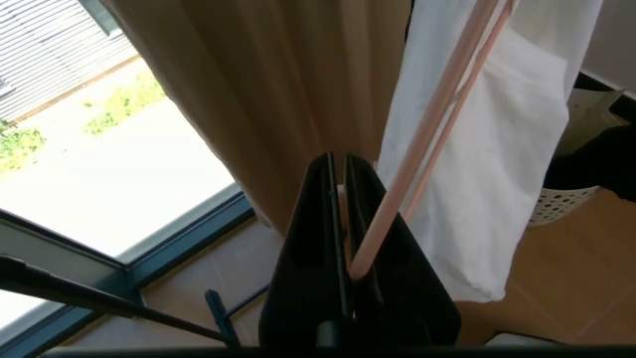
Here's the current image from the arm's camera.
<question>does the camera sit more than 70 cm from pixel (x=43, y=245)
Return JSON.</question>
<answer>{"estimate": true}</answer>
<question>200 cm — is pixel (x=605, y=335) closer than that to the camera? Return JSON.</question>
<answer>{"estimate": true}</answer>
<question>Which is the closer of the two, pixel (x=222, y=333) or pixel (x=171, y=51)? Return JSON.</question>
<answer>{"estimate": "pixel (x=171, y=51)"}</answer>
<question>Is the gap between the camera and pixel (x=613, y=105) smaller than 180 cm? Return JSON.</question>
<answer>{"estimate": true}</answer>
<question>What's the depth to pixel (x=189, y=96)? Give it in centimeters. Return JSON.</question>
<answer>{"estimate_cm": 69.9}</answer>
